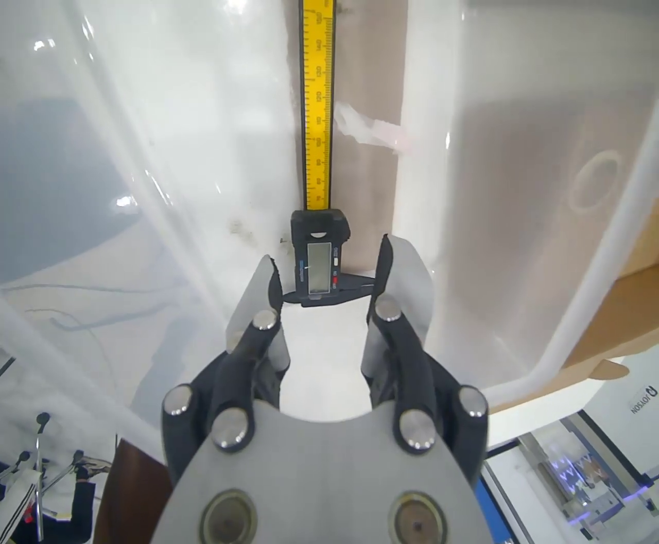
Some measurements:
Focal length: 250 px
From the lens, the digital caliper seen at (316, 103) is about 11.4 centimeters away.
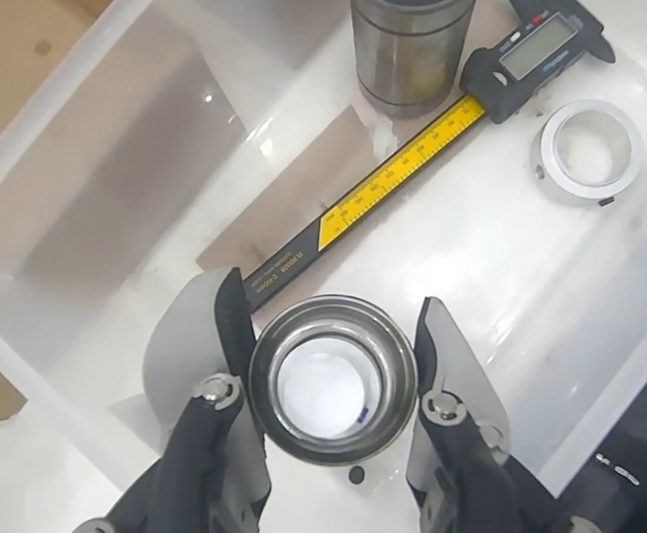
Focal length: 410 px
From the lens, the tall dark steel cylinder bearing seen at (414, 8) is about 15.3 centimeters away.
